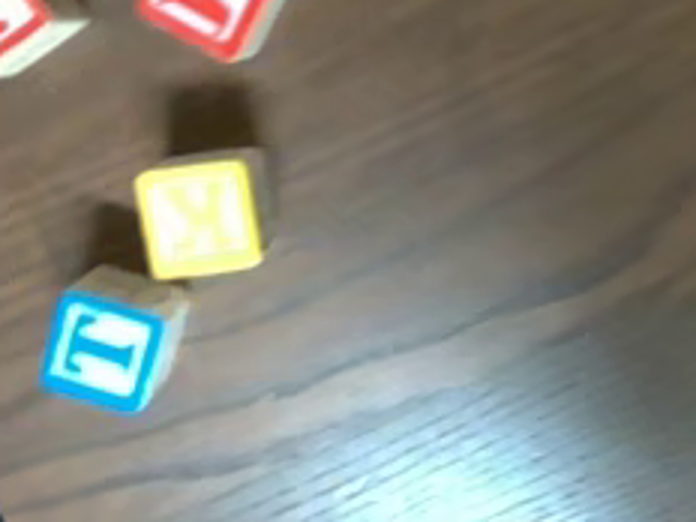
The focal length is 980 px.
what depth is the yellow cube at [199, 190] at ~0.269 m.
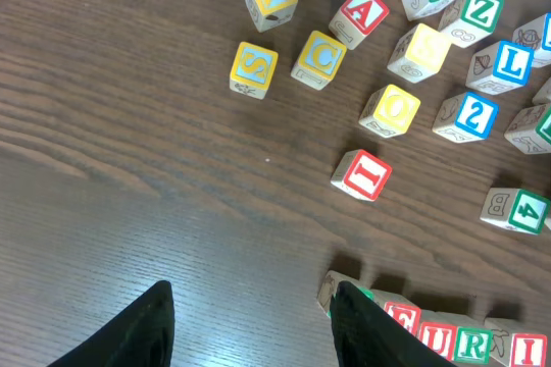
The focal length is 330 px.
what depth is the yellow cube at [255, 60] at ~0.245 m.
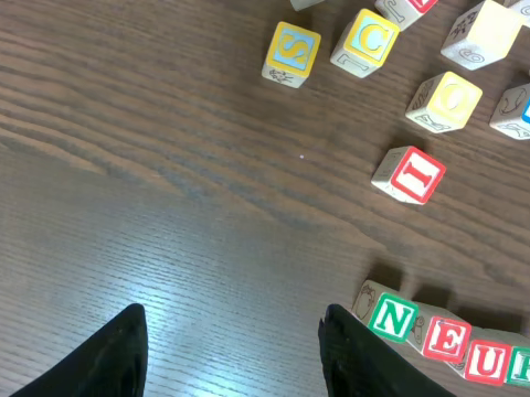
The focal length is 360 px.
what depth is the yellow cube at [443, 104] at ~0.239 m.
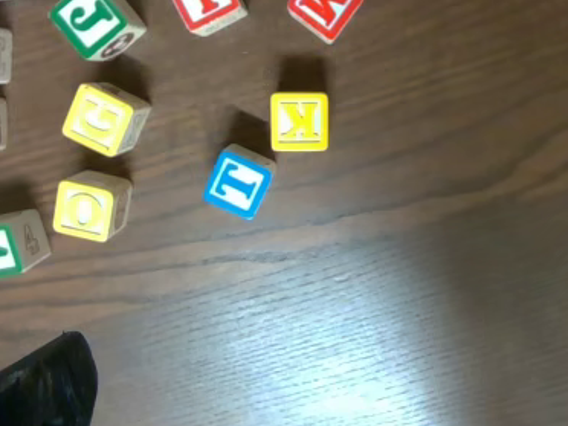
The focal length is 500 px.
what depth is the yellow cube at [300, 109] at ~0.262 m.
